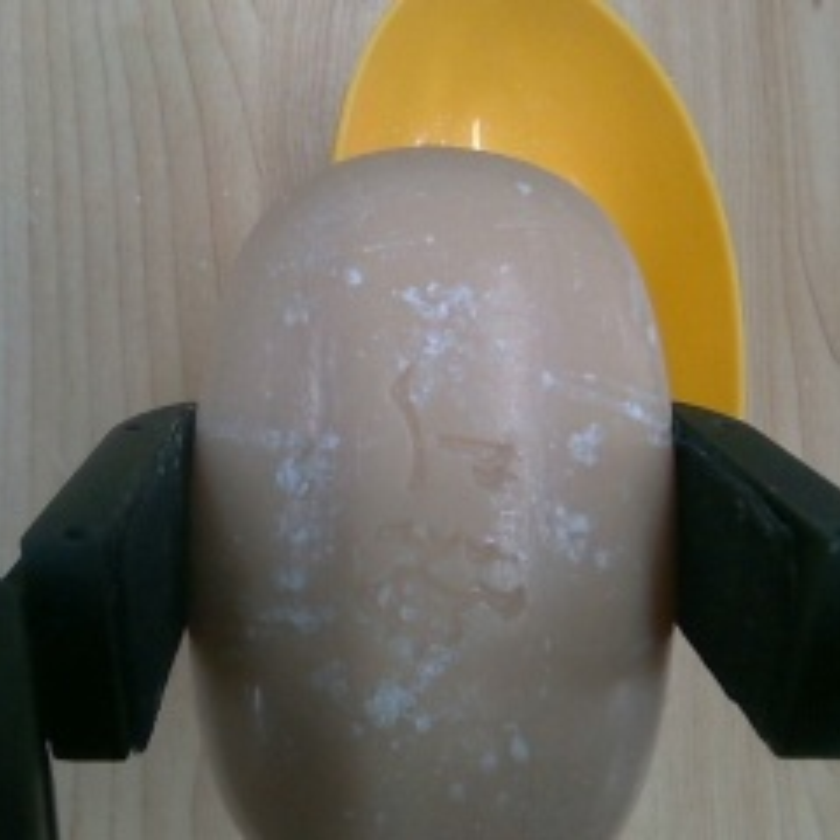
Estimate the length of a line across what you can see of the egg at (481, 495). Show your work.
Physical span ~ 5.4 cm
Edge pixels: (194, 495), (670, 495)
Span in the image = 670 - 194 = 476 px
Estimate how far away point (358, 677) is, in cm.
7.6
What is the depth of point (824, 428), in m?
0.205
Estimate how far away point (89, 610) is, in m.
0.067
